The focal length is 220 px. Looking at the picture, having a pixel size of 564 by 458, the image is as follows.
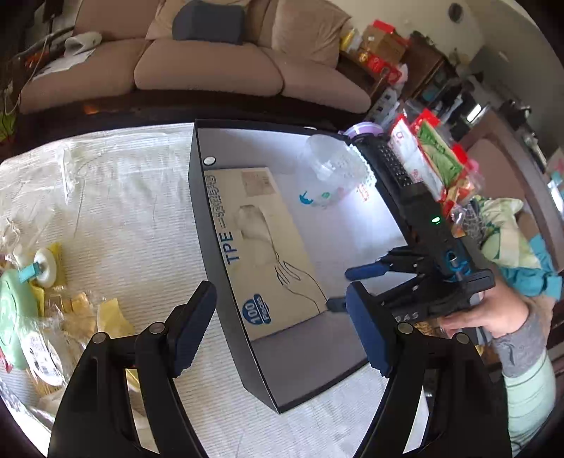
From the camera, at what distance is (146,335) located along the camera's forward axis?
7.1 cm

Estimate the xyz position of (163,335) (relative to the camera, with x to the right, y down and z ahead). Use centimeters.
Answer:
(-4.9, 4.5, 7.4)

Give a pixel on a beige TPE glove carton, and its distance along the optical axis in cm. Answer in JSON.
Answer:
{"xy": [268, 247], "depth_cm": 30.7}

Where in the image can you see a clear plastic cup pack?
[331, 173]

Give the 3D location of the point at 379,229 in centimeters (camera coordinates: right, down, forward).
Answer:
(17.0, 0.2, 34.6)

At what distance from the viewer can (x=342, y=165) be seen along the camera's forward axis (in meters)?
0.329

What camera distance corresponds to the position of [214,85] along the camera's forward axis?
707mm

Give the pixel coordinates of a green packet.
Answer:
(21, 310)

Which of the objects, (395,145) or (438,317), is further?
(395,145)

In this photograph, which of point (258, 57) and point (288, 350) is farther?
point (258, 57)

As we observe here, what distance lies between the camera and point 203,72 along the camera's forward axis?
65.2 cm

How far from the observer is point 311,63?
3.426ft

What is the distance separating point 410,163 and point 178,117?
901mm

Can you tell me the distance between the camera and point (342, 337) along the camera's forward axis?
280 millimetres

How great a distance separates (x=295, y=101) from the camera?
95.3 cm

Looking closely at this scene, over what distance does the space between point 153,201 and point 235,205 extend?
0.134 meters

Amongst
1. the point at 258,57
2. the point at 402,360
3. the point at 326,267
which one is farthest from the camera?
the point at 258,57

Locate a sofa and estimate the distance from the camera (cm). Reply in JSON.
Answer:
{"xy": [212, 67], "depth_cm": 66.1}

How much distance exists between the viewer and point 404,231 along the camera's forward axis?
31.0cm

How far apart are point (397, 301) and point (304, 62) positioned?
52.97 inches

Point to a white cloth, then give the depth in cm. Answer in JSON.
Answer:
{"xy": [134, 218], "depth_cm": 27.0}

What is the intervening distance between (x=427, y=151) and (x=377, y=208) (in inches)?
10.98
